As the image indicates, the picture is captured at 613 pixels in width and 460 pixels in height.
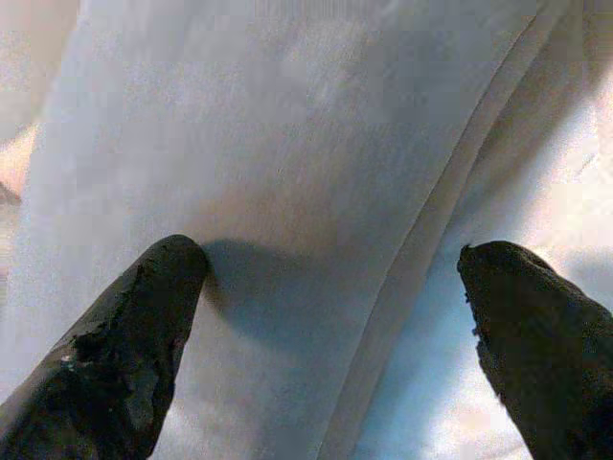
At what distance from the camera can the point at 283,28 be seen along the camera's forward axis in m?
0.10

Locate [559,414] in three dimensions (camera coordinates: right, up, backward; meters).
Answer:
(0.044, -0.032, -0.066)

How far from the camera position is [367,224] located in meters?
0.10

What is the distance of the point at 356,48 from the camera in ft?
0.31

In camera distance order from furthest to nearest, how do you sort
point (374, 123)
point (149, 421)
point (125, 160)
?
point (125, 160) > point (374, 123) > point (149, 421)

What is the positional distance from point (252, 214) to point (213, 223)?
1.2cm

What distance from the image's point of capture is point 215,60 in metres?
0.11

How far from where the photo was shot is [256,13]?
0.345 ft

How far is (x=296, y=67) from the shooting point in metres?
0.10

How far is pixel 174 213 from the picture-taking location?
0.11m

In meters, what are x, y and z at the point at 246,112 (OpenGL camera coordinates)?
(-0.015, 0.031, -0.105)

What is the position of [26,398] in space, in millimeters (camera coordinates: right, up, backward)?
(-38, -23, -54)

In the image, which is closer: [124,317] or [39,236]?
[124,317]

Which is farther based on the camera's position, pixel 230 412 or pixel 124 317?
pixel 230 412

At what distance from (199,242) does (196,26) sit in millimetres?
65

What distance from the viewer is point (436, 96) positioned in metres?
0.10

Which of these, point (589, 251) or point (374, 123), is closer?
point (374, 123)

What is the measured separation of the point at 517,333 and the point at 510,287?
1.0 centimetres

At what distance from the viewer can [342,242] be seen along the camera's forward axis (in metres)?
0.10

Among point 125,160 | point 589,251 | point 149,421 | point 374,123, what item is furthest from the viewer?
point 589,251

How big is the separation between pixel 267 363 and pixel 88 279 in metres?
0.07

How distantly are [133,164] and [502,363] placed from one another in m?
0.12

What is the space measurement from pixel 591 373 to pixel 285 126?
0.08m
